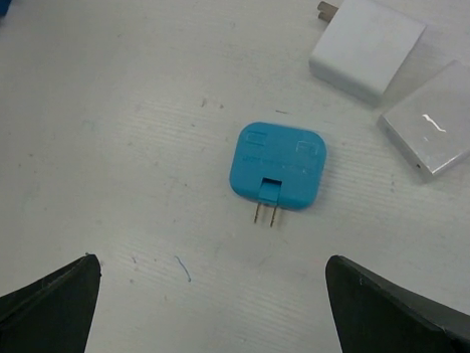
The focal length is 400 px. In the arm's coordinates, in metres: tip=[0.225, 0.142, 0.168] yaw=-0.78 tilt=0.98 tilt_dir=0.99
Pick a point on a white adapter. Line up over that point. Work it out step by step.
White adapter: at (367, 40)
Where the gripper would land: (273, 256)
Gap right in the image ≈ 0.068 m
Gap up in the image ≈ 0.142 m
Image right, in the arm's axes = (cos(yaw), sin(yaw)) = (cos(-0.78), sin(-0.78)) = (0.711, -0.703)
Image up, in the arm's axes = (-sin(yaw), cos(yaw)) = (0.703, 0.711)
Move = gap right × image right + gap up × image up = 0.068 × (0.711, -0.703) + 0.142 × (0.703, 0.711) = (0.148, 0.053) m
Target = tip + move = (0.225, 0.142) + (0.148, 0.053) = (0.373, 0.195) m
Length of the move = √(0.148² + 0.053²) = 0.157 m
Lined up before the move (within 0.02 m)? 0.157 ≥ 0.02, so no
